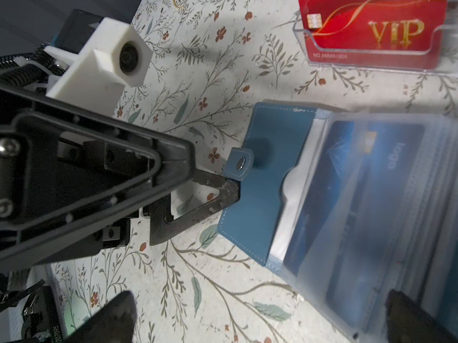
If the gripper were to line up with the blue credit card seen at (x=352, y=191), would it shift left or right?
The answer is right.

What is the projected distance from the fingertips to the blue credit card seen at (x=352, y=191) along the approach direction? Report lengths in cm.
Estimated 4.5 cm.

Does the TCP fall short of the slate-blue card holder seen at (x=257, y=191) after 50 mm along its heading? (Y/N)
Y

